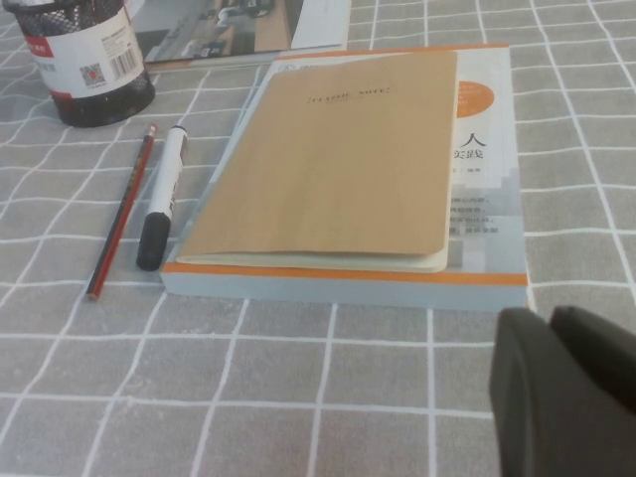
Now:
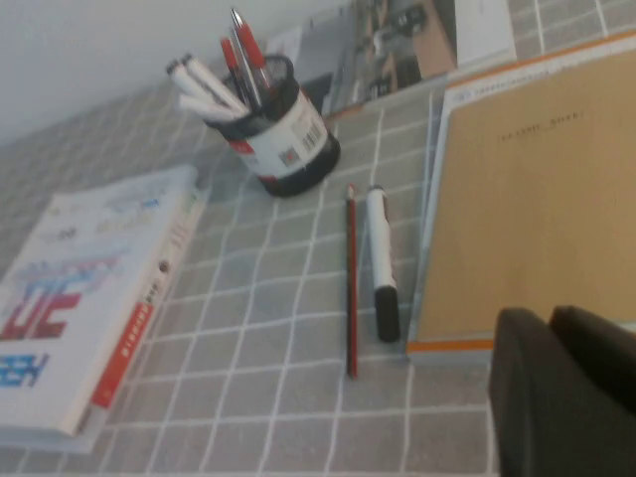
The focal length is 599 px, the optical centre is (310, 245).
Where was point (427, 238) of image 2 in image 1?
[217, 174]
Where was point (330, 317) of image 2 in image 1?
[87, 240]
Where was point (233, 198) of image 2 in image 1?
[18, 119]
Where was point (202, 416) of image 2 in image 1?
out of view
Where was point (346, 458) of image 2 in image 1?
[54, 381]
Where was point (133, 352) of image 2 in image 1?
out of view
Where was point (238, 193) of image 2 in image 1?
[25, 115]
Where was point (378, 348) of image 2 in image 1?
[133, 275]
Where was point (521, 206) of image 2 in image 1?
[315, 155]
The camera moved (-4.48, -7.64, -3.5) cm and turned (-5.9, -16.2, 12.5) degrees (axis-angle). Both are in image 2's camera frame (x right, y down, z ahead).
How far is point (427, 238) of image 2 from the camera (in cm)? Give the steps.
In image 1: (217, 174)
Lens distortion: small
Corrected for the turn = (217, 174) rotated by (5.9, 16.2, -12.5) degrees = (366, 115)
Shift in y = 115 − 238 = -123 px
Pixels from centre = 115 − 245 = -130 px
Depth = (focal length × move down − pixels from centre × move ahead) / shift = (599 × (-7.64) − (-130) × (-3.5)) / (-123) = (-4576.36 − 455) / (-123) = -5031.36 / (-123) = 40.9 cm
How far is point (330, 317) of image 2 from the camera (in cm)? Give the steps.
In image 1: (87, 240)
Lens distortion: small
Corrected for the turn = (87, 240) rotated by (5.9, 16.2, -12.5) degrees = (262, 208)
Shift in y = 208 − 317 = -109 px
Pixels from centre = 208 − 245 = -37 px
Depth = (focal length × move down − pixels from centre × move ahead) / shift = (599 × (-7.64) − (-37) × (-3.5)) / (-109) = (-4576.36 − 129.5) / (-109) = -4705.86 / (-109) = 43.2 cm
